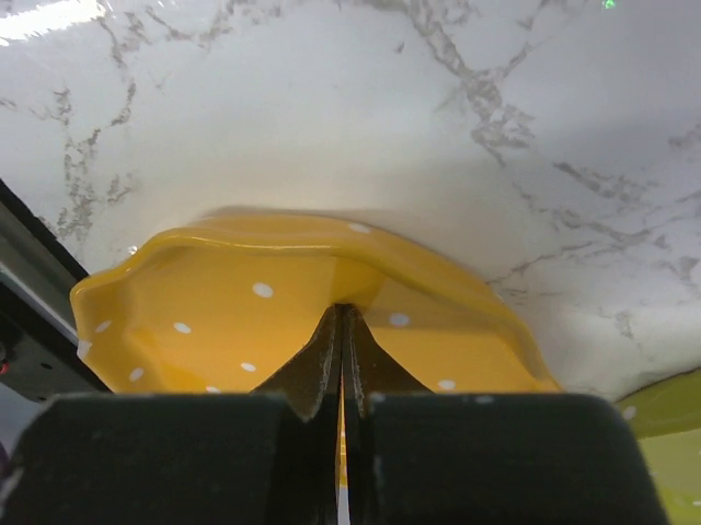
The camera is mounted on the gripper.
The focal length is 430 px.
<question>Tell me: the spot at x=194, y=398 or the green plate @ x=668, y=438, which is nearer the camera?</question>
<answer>the spot at x=194, y=398</answer>
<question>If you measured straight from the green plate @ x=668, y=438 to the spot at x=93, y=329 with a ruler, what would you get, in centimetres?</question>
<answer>21.9 cm</answer>
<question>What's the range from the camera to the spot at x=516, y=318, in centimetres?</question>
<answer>12.9 cm</answer>
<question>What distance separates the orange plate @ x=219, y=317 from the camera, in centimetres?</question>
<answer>16.6 cm</answer>
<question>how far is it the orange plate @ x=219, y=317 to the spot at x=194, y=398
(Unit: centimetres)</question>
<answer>13.7 cm</answer>
